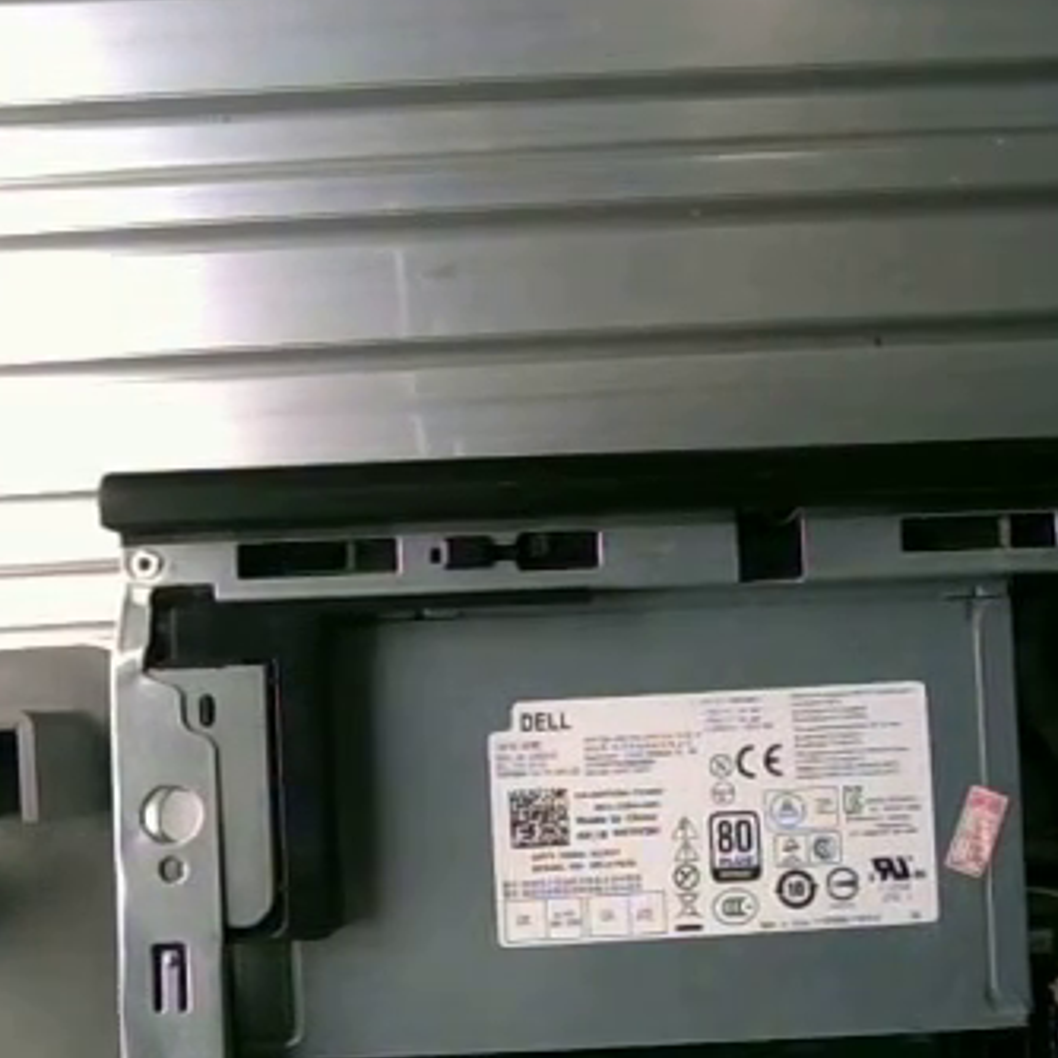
Operator: From end to end, how long is the box @ (663, 853) in centimeters?
Robot: 12.4 cm
Operator: teleop here, will the box @ (663, 853) fit between the pads at 4.4 cm open? Yes or no?
Robot: no
Operator: what is distance of the box @ (663, 853) to the camera
Give it in centimeters.
Robot: 21.8 cm
